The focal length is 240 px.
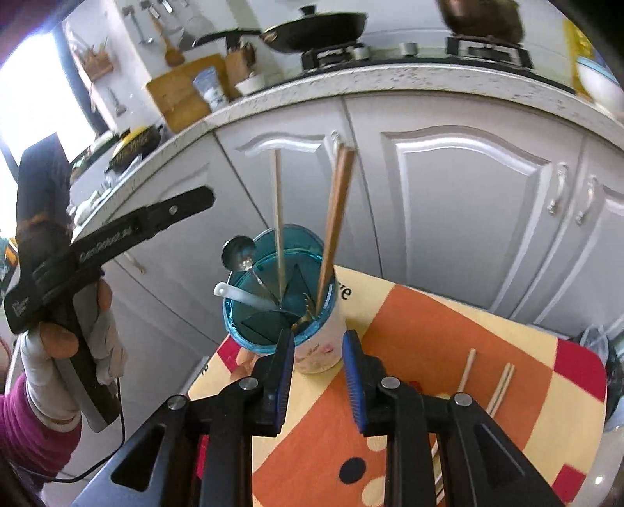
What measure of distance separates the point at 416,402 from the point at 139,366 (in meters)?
0.841

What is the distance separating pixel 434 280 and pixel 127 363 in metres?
0.983

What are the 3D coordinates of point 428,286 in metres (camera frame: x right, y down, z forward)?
(0.349, 0.031, 0.675)

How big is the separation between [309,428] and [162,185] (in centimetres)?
66.5

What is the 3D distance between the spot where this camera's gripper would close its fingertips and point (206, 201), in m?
0.129

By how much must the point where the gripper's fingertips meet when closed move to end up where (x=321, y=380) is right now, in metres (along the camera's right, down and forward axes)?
(0.008, 0.092, 0.150)

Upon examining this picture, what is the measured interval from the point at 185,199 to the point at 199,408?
13.7cm

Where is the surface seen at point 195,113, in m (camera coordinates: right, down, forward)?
(-0.473, -0.652, 0.708)

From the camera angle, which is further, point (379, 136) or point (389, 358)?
point (379, 136)

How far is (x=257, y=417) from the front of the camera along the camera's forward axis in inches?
2.70

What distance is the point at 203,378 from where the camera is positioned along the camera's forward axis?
1.079 feet

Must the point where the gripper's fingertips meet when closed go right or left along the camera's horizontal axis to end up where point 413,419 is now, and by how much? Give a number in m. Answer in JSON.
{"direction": "right", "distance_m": 0.030}

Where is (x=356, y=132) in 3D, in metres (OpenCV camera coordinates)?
(0.083, -0.285, 0.408)

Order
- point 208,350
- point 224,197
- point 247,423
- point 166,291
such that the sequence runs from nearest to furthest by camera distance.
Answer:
point 247,423 < point 166,291 < point 224,197 < point 208,350

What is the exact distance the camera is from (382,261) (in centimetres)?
71.2

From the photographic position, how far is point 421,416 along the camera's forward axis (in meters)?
0.061

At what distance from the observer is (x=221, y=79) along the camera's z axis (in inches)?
27.04

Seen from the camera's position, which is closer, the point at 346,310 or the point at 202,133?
the point at 346,310

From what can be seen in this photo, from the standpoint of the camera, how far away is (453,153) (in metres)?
0.330

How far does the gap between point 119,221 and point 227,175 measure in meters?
0.707

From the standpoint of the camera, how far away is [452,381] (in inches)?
8.80

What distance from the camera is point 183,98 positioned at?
0.643 meters

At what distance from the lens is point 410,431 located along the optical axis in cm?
5.6

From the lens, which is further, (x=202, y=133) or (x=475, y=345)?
(x=202, y=133)

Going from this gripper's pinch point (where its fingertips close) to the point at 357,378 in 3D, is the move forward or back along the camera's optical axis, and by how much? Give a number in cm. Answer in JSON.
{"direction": "back", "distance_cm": 4.4}

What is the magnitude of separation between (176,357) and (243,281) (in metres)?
0.673

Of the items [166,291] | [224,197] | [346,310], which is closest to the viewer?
[346,310]
